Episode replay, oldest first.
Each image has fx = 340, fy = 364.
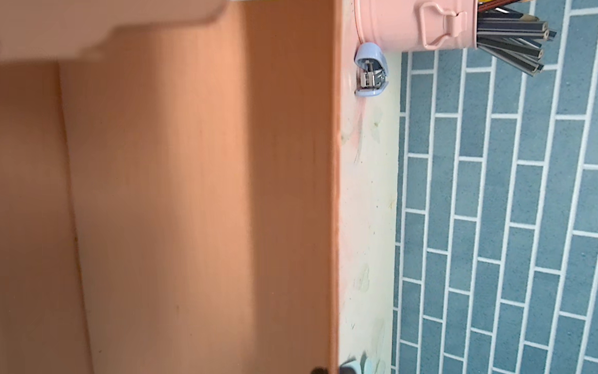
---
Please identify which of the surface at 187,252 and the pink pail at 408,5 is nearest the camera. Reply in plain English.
The surface at 187,252 is the nearer one.
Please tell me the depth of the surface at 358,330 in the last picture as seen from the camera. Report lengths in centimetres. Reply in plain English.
Roughly 46.6cm.
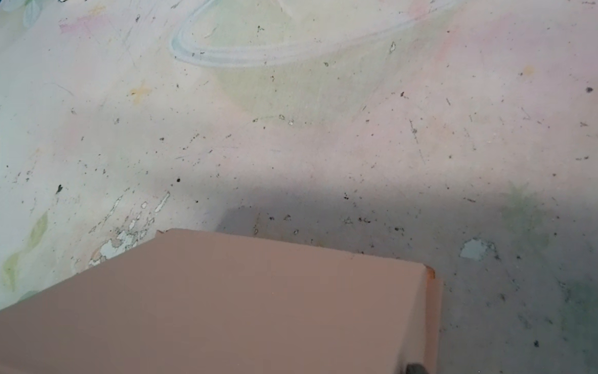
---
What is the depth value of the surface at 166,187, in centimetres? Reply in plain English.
Depth: 27.0cm.
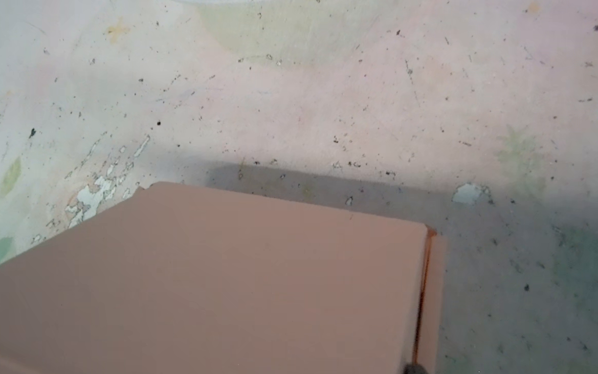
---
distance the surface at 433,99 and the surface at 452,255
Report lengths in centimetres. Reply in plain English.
It's about 8.1cm.
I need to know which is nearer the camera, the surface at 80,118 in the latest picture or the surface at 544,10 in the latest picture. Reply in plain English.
the surface at 544,10 in the latest picture
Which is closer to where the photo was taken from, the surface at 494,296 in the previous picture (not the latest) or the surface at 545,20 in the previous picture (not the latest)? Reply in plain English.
The surface at 494,296 in the previous picture (not the latest).
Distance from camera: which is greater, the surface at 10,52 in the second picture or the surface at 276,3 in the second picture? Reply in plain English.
The surface at 10,52 in the second picture.
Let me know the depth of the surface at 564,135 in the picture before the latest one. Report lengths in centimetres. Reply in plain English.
Estimated at 17.8cm.
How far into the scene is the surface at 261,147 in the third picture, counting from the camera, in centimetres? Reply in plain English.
Close to 21.9cm.
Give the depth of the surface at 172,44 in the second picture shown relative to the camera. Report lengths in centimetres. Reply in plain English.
32.1cm, roughly.
